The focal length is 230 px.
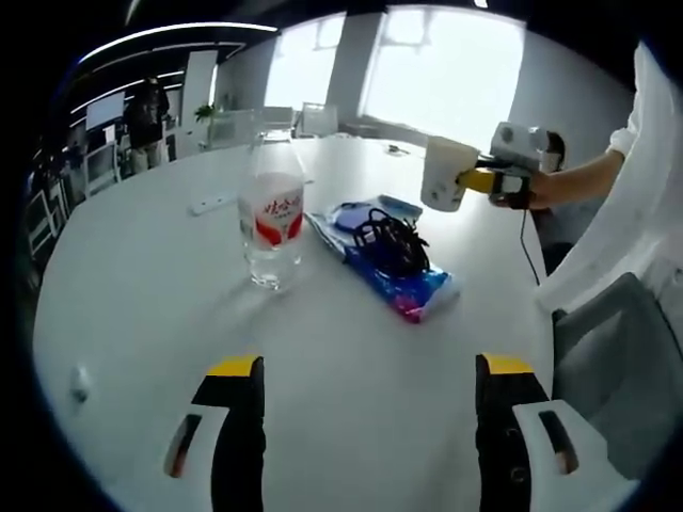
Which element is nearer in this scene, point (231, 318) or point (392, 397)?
point (392, 397)

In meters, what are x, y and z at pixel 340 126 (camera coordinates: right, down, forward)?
(-0.242, -1.484, 2.134)

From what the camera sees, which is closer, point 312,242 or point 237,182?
point 312,242

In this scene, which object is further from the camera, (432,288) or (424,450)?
(432,288)

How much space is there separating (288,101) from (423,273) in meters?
4.12

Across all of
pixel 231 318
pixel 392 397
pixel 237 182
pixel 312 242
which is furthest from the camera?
pixel 237 182

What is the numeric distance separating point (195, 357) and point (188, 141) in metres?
2.92

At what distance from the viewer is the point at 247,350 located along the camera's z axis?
166 millimetres

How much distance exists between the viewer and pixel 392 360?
0.19m

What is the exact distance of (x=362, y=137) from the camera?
214.0cm

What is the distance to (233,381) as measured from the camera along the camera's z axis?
0.08m

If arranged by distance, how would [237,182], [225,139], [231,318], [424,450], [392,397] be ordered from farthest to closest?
[225,139]
[237,182]
[231,318]
[392,397]
[424,450]

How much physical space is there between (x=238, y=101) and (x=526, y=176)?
576.4 cm

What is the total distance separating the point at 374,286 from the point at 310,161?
562mm

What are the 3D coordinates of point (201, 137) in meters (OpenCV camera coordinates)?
(-1.883, -1.466, 1.820)

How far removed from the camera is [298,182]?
0.17 metres

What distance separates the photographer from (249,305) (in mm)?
203

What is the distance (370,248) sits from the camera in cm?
28.1

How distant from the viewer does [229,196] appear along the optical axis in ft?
1.24

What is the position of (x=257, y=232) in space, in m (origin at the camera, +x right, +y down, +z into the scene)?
(-0.086, -0.025, 0.169)

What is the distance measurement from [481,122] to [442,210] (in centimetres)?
230.4

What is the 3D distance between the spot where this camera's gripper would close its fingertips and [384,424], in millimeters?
75

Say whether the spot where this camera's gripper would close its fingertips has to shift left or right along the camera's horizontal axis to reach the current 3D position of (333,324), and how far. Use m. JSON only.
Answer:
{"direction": "left", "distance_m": 0.026}

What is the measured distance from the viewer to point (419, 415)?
0.15 m

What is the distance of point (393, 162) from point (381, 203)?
0.53 meters

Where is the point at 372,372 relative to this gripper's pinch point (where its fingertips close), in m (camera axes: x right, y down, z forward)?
(0.011, 0.042, 0.051)

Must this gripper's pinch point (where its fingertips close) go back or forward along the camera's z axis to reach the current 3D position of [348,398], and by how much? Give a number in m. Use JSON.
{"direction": "forward", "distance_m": 0.029}
